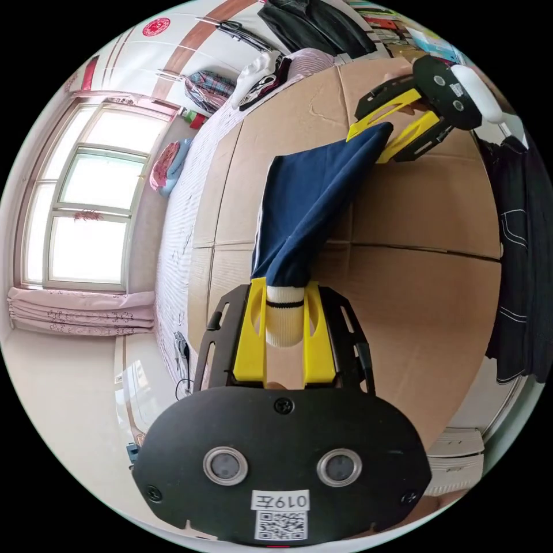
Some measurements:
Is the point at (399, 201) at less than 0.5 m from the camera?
Yes.
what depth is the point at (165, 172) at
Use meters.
1.41 m.
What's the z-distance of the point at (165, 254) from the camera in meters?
1.51 m.
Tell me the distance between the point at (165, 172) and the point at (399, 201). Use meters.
2.30 m.
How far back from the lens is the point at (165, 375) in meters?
1.23 m.
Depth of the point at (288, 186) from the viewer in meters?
0.32 m.
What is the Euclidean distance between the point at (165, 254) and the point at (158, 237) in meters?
0.71 m.
